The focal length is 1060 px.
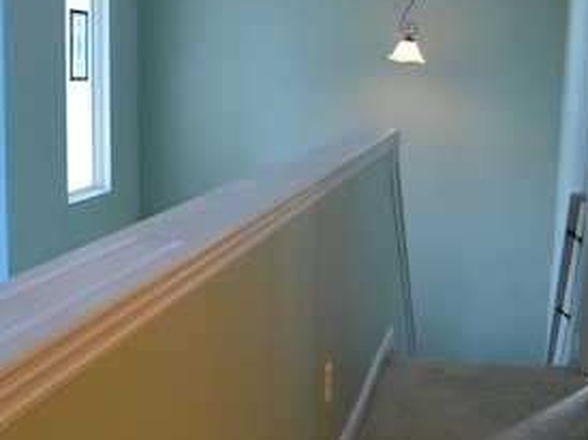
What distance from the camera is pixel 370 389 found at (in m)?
3.89

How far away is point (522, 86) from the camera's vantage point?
6.55m

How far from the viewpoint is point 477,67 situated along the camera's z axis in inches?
260

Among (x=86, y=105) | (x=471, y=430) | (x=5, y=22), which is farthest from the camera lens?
(x=86, y=105)

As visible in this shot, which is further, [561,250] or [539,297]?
[539,297]

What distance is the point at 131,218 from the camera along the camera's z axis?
6.80 metres

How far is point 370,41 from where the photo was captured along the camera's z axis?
6716mm

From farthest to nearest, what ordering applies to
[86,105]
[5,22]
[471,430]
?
[86,105]
[5,22]
[471,430]

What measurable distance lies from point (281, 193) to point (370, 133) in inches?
87.0

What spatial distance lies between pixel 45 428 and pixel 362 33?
5774mm

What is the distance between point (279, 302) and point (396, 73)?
15.0 feet

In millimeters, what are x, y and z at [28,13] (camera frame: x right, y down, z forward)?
(-1229, -965, 5133)

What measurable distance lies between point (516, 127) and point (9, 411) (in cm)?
583

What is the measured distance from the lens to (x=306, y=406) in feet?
8.73

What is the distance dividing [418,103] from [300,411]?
14.3ft

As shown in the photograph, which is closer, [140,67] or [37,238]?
[37,238]

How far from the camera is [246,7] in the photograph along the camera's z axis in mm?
6763

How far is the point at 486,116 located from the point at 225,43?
1.72 m

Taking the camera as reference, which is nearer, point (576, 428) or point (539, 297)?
point (576, 428)

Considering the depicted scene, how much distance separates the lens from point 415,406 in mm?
3838

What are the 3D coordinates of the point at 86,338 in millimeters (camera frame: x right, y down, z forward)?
(-235, 136, 1249)

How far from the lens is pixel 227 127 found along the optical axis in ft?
22.6

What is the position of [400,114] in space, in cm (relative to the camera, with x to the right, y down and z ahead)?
(68, -68, 674)
